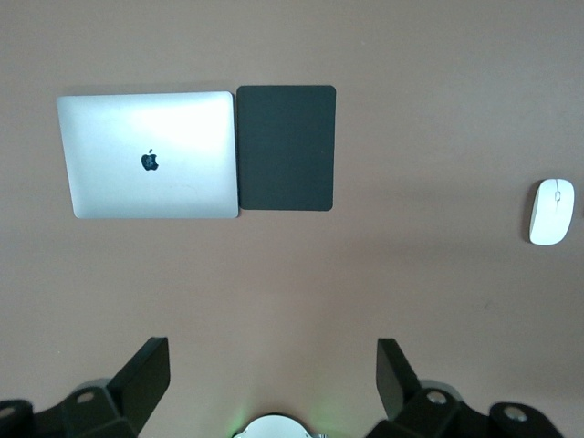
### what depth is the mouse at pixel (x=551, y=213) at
0.579 meters, roughly.

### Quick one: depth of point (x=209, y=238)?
About 0.641 meters from the camera.

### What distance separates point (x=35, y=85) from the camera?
Around 0.596 meters.

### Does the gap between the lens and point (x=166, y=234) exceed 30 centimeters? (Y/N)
Y

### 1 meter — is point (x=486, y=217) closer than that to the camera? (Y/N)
Y

